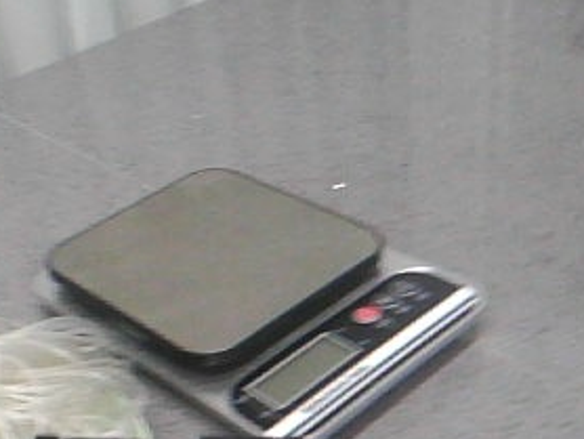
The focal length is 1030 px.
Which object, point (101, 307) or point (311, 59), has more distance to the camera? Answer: point (311, 59)
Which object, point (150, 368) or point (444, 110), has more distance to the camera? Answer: point (444, 110)
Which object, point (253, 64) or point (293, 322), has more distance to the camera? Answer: point (253, 64)
